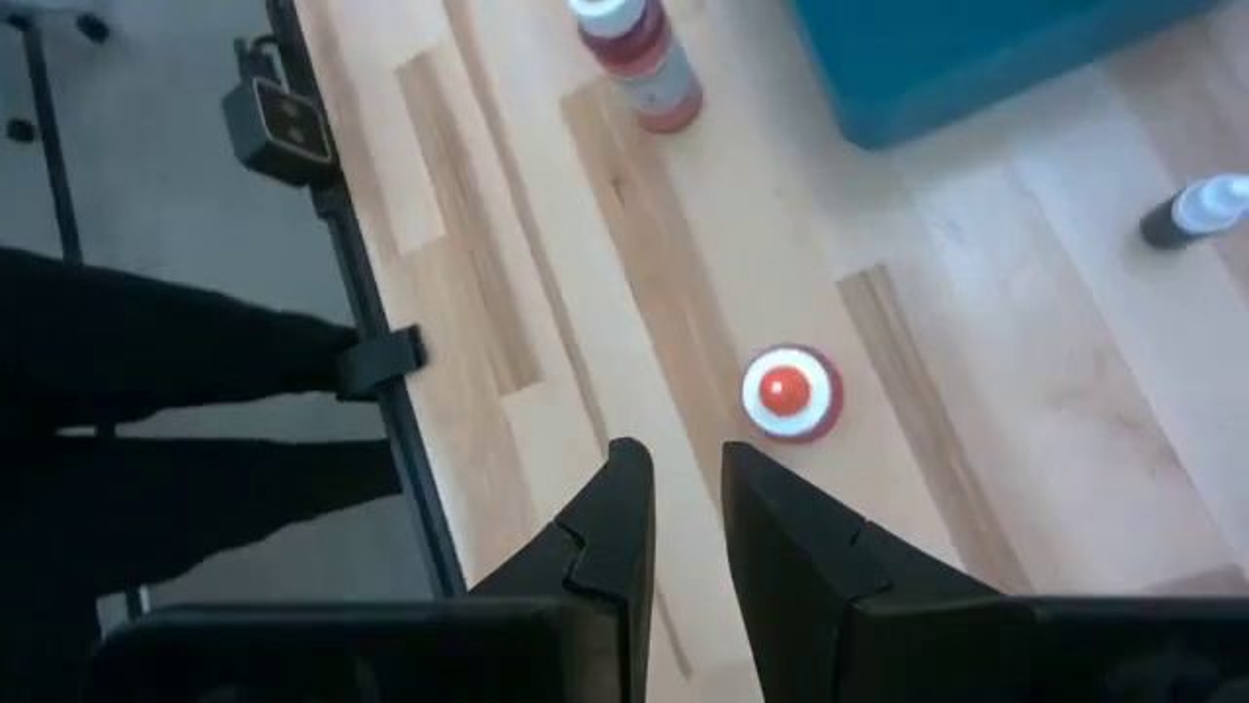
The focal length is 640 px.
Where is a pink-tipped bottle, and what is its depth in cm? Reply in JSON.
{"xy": [656, 77], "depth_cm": 27.0}
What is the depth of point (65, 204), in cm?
185.4
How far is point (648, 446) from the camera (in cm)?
31.8
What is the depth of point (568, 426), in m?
0.333
